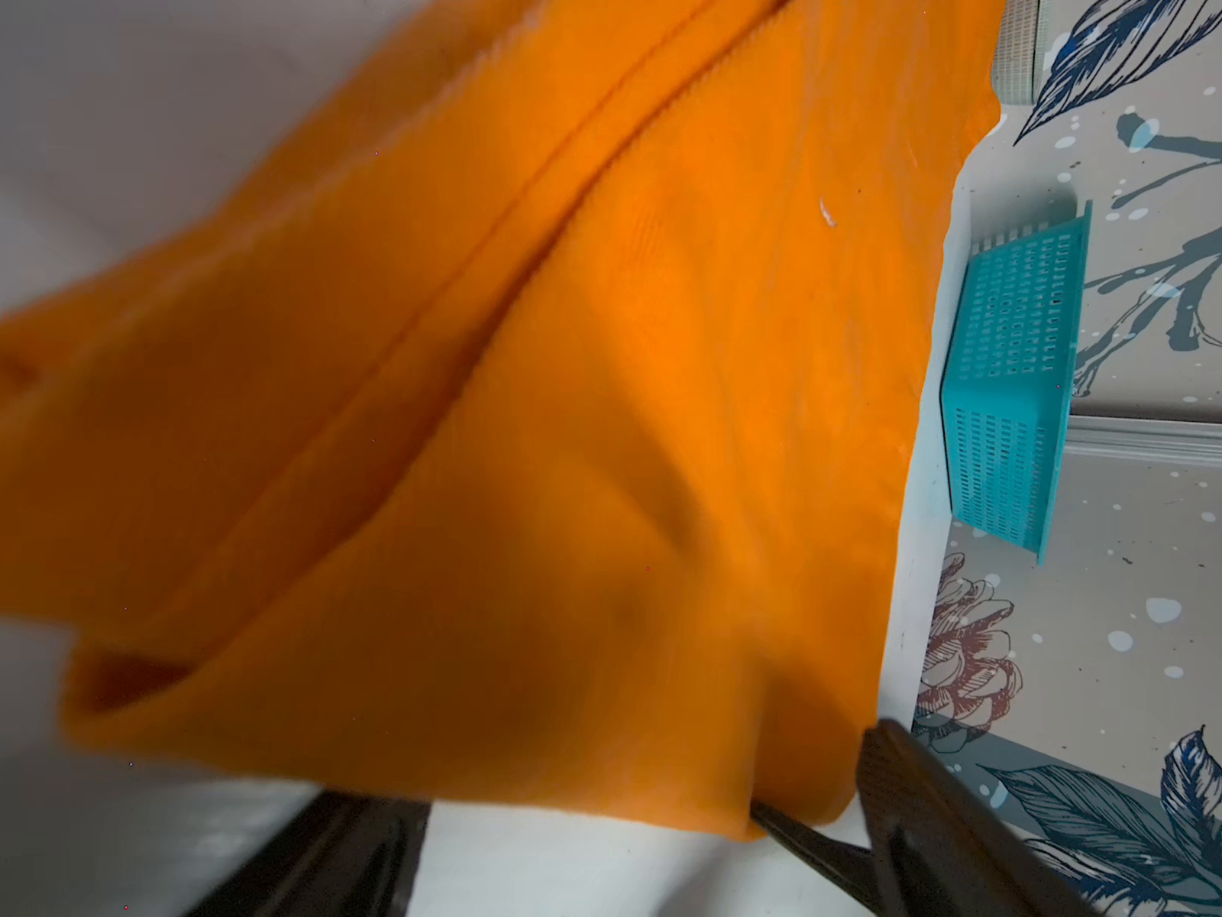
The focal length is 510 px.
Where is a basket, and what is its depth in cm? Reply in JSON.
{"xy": [1016, 335], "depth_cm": 49.9}
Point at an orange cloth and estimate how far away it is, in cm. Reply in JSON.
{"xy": [598, 403], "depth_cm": 9.5}
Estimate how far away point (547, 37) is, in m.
0.08
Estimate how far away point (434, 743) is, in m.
0.08
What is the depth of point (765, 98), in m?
0.12
